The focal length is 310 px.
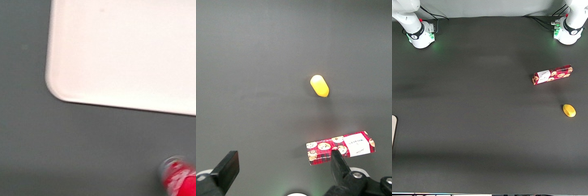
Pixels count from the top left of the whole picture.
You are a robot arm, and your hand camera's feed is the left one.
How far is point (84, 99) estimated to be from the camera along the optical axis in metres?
0.472

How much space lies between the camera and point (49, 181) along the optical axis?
1.561 feet

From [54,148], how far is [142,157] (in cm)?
13.5

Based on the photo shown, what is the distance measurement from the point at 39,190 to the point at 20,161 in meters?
0.052

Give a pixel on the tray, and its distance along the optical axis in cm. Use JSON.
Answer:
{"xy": [184, 28], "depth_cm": 46.8}

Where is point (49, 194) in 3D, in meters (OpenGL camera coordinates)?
(-0.075, -0.149, -0.476)

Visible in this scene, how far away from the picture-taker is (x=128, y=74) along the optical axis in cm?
47.0

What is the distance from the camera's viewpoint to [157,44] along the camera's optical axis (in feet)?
1.539

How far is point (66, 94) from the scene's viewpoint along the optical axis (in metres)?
0.472

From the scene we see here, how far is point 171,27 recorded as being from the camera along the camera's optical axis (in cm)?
46.8

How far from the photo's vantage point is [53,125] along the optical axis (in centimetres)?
47.4

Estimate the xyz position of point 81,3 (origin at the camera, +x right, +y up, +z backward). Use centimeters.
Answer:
(-2.3, 13.5, -46.9)

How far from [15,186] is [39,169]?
0.048 metres

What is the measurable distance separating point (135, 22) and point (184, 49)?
0.082 meters

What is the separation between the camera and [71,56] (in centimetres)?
47.1
